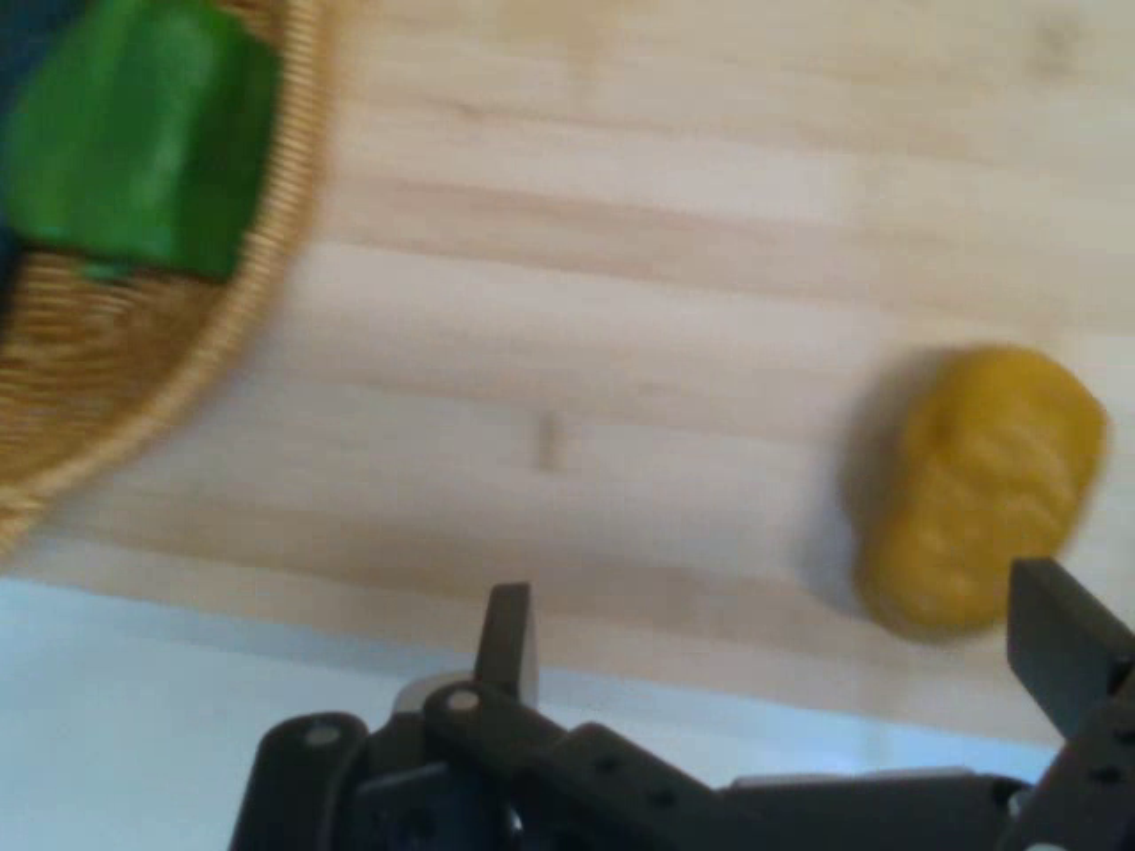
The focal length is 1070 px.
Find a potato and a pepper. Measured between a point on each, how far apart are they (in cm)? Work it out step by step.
Potato: at (979, 490), depth: about 29.5 cm
Pepper: at (144, 144), depth: about 30.5 cm
Gap in the image plane: about 25.1 cm
Depth gap = 30.5 - 29.5 = 1.0 cm
Straight-line distance = sqrt(gap in the image plane^2 + depth gap^2) = sqrt(25.1^2 + 1.0^2) = 25.1 cm
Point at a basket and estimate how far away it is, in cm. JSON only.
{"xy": [162, 389], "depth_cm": 34.3}
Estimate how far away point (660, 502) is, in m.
0.36
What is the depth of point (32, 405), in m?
0.37
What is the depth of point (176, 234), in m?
0.31
